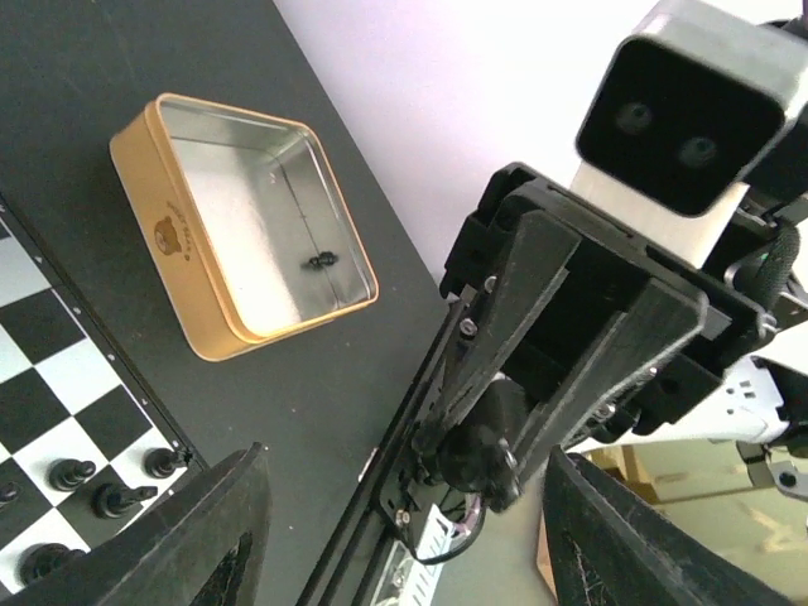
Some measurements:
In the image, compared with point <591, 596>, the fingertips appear higher.
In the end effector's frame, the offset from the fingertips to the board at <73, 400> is 177 mm left, 85 mm down and 136 mm forward.
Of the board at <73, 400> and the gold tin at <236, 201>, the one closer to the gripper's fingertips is the board.
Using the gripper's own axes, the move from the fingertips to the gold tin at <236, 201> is 154 mm left, 33 mm down and 356 mm forward.
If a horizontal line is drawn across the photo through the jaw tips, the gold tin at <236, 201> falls above it.
